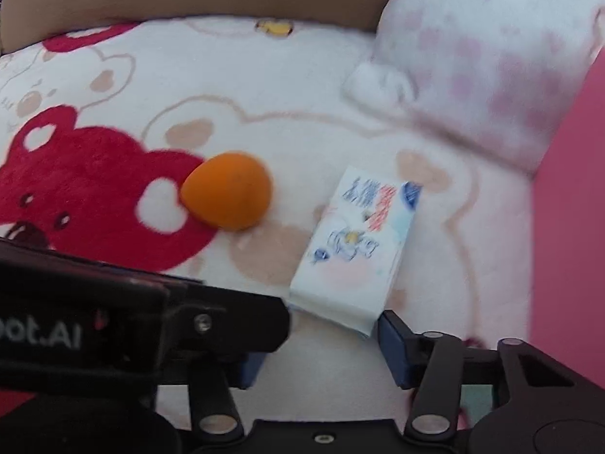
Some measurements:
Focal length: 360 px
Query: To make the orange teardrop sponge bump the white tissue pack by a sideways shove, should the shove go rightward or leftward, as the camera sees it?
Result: rightward
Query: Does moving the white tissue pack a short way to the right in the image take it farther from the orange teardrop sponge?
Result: yes
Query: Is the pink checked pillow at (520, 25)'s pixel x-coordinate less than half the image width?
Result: no
